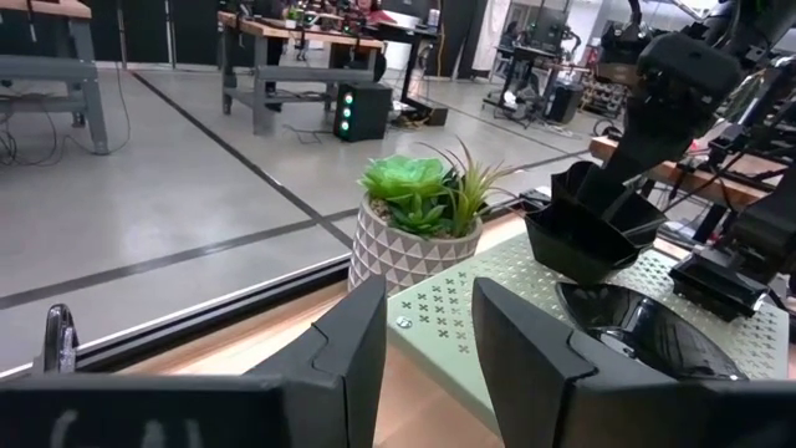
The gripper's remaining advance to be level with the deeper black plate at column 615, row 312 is 13.3 cm.
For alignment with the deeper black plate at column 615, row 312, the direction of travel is right.
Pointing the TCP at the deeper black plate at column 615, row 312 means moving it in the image down.
